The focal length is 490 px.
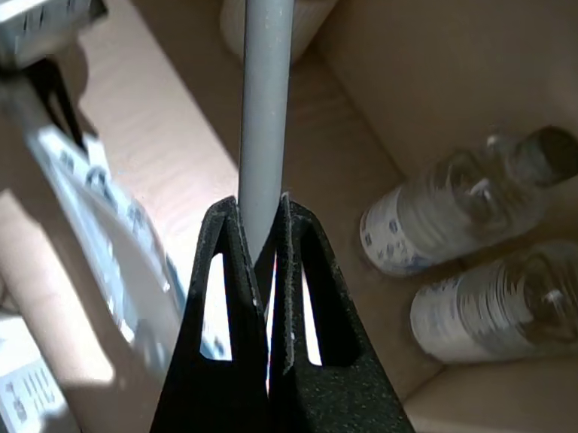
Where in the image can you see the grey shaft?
[266, 94]

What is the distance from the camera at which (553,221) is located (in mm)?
383

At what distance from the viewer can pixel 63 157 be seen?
0.818ft

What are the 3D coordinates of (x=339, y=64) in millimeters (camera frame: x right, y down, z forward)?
(47, -150, 494)

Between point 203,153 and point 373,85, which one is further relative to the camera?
point 373,85

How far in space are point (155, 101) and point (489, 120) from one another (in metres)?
0.27

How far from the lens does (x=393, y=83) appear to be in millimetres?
449

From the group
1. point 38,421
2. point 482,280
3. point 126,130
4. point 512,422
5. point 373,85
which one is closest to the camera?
point 512,422

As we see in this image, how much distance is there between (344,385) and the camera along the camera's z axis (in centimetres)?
8.1

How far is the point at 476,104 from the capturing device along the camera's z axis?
1.294 ft

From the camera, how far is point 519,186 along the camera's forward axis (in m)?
0.32

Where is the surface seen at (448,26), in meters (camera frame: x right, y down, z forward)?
(0.115, -0.140, 0.384)

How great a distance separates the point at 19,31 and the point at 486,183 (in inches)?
10.91

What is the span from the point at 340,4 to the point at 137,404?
0.38 metres

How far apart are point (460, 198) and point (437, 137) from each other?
0.11m

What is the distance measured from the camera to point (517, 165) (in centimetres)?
31.4

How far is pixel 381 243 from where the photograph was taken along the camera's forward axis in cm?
40.1

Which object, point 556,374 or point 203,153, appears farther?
point 203,153
